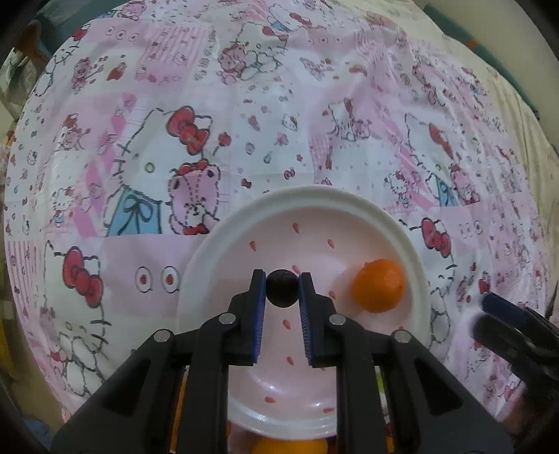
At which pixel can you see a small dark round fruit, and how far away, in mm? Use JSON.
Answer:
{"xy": [281, 288], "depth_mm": 114}

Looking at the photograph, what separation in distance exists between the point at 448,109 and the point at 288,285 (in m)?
0.398

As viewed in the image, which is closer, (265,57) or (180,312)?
(180,312)

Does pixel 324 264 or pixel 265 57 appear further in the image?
pixel 265 57

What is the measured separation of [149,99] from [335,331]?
0.262 m

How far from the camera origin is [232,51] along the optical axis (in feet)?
0.696

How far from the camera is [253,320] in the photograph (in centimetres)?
7.6

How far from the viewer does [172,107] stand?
0.172m

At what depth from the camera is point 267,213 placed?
0.153 meters

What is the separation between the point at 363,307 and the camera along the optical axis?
14.7 cm

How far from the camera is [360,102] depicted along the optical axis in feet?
0.718

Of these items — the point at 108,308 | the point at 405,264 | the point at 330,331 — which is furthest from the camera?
the point at 405,264

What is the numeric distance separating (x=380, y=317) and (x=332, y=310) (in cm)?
11.4

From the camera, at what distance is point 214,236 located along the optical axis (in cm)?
13.6

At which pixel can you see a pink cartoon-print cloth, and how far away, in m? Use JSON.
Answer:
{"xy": [244, 104], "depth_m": 0.181}

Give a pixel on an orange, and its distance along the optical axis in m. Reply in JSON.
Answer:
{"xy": [377, 285], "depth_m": 0.136}

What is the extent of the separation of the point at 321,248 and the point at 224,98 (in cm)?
17.4

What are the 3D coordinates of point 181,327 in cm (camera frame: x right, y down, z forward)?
(-6.3, 6.5, 11.4)

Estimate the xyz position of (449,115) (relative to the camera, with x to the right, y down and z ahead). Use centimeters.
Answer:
(28.8, -18.7, 24.7)

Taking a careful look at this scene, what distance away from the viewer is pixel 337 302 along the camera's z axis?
0.531ft
